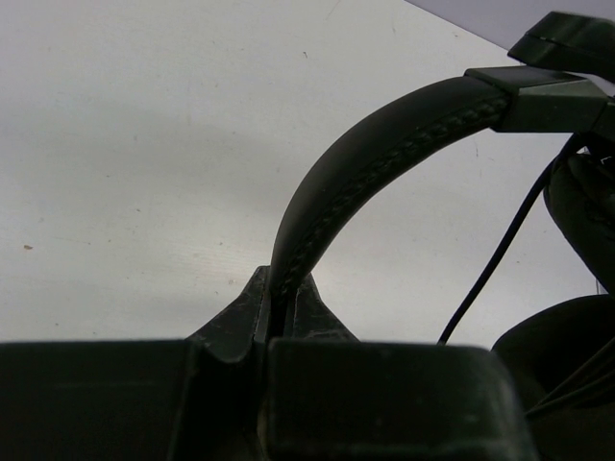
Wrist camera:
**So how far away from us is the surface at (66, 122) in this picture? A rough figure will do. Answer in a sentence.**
From the viewpoint of this photo, the surface at (66, 122) is 39 cm away.

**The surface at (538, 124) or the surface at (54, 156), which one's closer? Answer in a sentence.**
Between the surface at (54, 156) and the surface at (538, 124), the one closer to the camera is the surface at (538, 124).

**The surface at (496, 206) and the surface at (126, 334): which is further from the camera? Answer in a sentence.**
Between the surface at (496, 206) and the surface at (126, 334), the more distant from the lens is the surface at (496, 206).

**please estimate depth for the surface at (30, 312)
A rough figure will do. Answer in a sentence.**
In this image, the depth of the surface at (30, 312) is roughly 35 cm.

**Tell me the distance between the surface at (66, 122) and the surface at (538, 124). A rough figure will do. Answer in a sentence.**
The distance from the surface at (66, 122) to the surface at (538, 124) is 44 cm.

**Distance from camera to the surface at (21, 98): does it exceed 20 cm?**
Yep.

